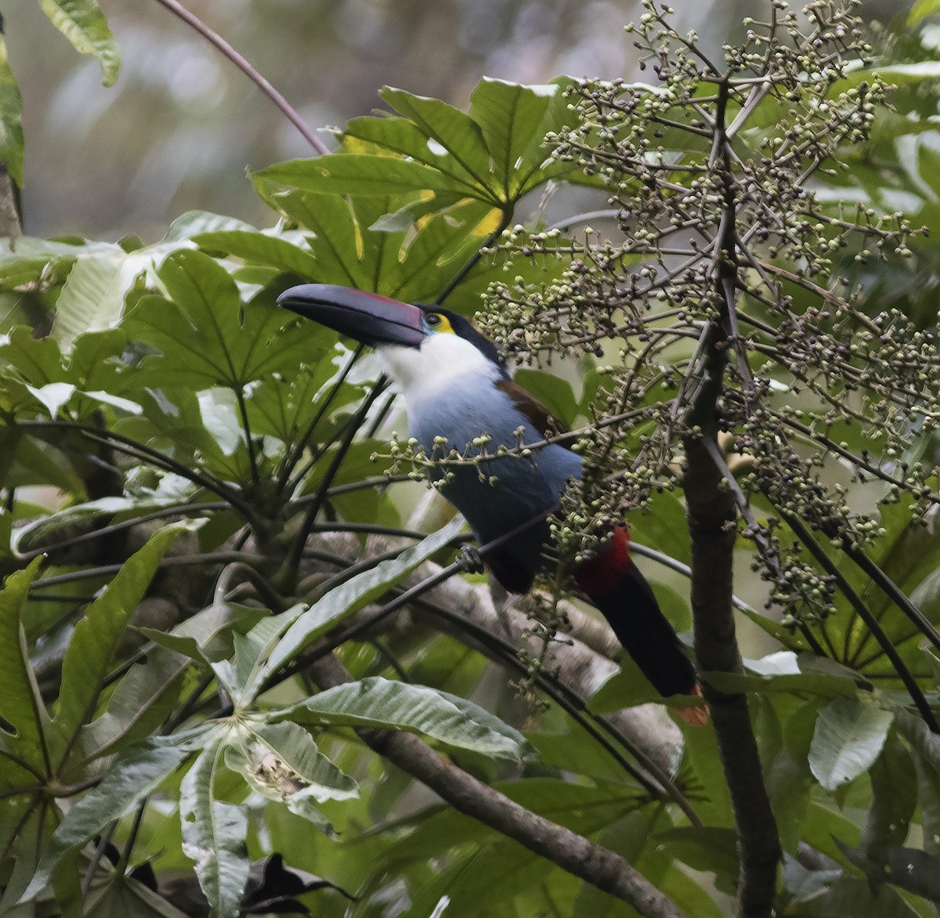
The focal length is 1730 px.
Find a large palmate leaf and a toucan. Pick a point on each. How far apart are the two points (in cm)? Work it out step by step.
Large palmate leaf: at (443, 149), depth ~ 127.4 cm
Toucan: at (507, 483), depth ~ 138.5 cm
Gap in the image plane ~ 25.2 cm
Depth gap = 138.5 - 127.4 = 11.1 cm
Total distance = sqrt(gap in the image plane**2 + depth gap**2) = sqrt(25.2**2 + 11.1**2) = 27.5 cm
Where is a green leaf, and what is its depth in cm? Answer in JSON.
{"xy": [412, 716], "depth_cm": 107.6}
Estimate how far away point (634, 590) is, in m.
1.401
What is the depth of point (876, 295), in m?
1.389
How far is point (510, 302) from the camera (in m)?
1.051
